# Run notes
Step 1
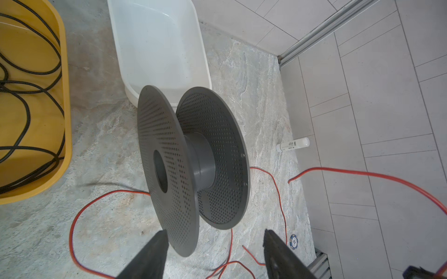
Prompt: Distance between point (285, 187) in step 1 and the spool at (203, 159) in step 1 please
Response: 40.8 centimetres

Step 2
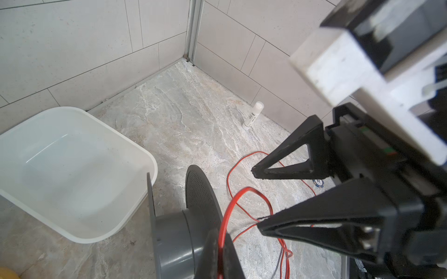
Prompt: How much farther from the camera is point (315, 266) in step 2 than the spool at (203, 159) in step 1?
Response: 16.6 centimetres

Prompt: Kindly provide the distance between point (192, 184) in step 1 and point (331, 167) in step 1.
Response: 60.8 centimetres

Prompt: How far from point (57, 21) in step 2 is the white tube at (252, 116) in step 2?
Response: 44.6 centimetres

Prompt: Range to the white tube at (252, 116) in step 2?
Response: 46.4 centimetres

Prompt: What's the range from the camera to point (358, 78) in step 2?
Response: 7.2 centimetres

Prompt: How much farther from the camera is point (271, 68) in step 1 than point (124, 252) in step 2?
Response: 30.2 centimetres

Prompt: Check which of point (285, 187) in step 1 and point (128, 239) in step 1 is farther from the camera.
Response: point (285, 187) in step 1

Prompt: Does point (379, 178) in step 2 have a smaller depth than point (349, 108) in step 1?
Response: yes

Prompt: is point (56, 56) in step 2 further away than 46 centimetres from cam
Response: no

